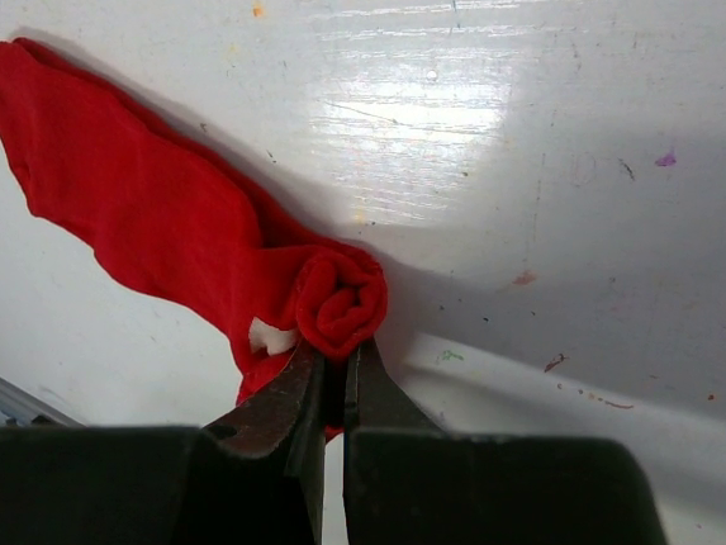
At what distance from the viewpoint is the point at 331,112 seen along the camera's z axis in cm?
12.6

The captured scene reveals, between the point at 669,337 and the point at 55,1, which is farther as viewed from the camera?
the point at 55,1

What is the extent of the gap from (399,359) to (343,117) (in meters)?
0.08

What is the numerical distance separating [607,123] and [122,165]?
15.0 cm

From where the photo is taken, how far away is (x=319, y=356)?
119mm

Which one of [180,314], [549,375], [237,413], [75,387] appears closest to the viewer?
[237,413]

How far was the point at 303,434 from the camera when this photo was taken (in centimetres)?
7.3

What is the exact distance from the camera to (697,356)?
11.3 cm

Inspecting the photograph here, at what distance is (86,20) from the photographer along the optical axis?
0.15 meters

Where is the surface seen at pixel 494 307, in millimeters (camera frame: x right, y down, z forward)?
(35, 9, 134)

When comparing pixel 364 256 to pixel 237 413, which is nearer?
pixel 237 413

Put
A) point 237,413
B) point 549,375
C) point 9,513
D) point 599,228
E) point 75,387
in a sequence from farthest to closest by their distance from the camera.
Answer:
1. point 75,387
2. point 549,375
3. point 599,228
4. point 237,413
5. point 9,513

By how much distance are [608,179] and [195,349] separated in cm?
19.6

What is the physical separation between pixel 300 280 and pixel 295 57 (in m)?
0.06

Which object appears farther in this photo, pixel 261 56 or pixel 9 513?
pixel 261 56

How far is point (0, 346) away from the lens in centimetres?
43.0

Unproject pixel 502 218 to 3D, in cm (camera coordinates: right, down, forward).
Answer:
(3.3, -1.3, 11.9)

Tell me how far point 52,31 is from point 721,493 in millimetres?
244

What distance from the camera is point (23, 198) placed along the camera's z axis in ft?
0.80

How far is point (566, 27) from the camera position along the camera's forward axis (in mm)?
91

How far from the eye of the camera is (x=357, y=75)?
0.12 metres

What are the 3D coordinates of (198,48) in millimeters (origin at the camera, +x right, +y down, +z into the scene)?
(-46, -62, 137)

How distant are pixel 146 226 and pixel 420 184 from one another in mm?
108
